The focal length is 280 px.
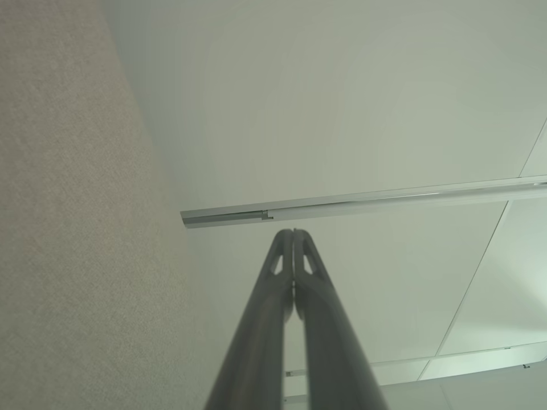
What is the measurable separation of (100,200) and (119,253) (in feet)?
0.18

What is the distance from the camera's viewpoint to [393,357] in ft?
4.37

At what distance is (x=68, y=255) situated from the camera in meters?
0.22

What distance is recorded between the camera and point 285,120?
2.266 feet

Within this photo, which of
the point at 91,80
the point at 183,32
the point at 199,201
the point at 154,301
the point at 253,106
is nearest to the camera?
the point at 91,80

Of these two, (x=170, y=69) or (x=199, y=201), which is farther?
(x=199, y=201)

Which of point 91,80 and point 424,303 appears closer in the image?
point 91,80

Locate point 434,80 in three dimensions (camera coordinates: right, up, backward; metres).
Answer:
(0.381, 0.296, -0.634)

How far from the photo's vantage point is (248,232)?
88.2 centimetres

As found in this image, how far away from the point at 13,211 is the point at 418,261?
3.490 feet

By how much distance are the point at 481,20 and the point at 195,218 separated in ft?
2.82

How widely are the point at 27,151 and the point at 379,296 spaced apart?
112.6cm

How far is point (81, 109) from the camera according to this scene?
10.29 inches

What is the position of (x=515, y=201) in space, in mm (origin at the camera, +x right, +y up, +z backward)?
(778, 14, -815)

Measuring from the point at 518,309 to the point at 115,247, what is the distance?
1.64 metres

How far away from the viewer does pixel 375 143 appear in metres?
0.73

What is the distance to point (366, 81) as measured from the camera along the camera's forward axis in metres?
0.64

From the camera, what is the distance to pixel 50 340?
0.19 m

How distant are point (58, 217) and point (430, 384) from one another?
192.4cm

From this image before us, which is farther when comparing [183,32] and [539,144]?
[539,144]

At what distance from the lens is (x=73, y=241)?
226 mm

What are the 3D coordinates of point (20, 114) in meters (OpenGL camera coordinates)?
(-0.169, 0.061, -0.196)

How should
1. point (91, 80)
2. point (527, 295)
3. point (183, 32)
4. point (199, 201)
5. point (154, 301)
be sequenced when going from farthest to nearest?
point (527, 295), point (199, 201), point (183, 32), point (154, 301), point (91, 80)
